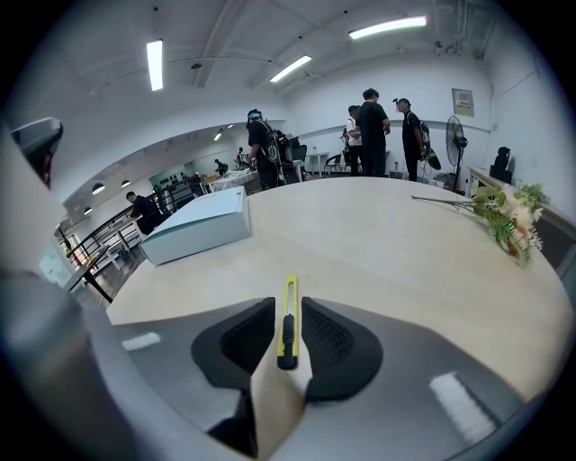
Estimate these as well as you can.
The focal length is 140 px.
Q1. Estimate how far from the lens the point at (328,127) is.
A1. The depth is 359.7 cm.

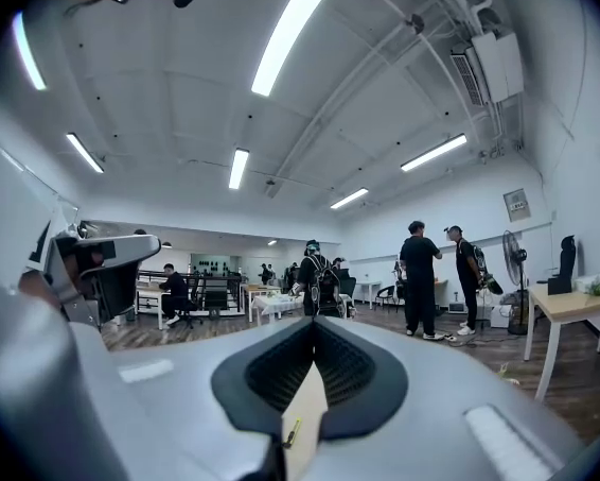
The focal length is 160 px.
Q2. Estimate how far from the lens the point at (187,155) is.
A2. The depth is 312.3 cm.

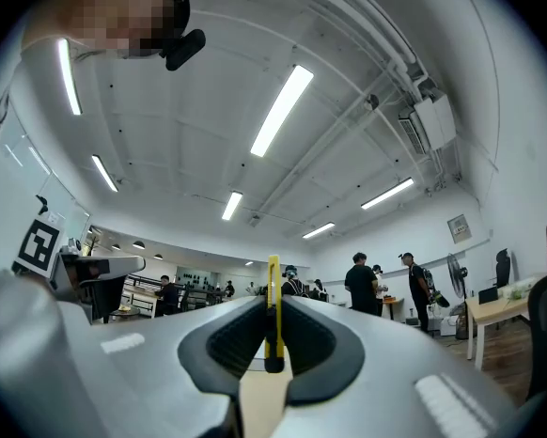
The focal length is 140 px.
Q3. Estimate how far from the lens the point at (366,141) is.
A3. The depth is 222.4 cm.

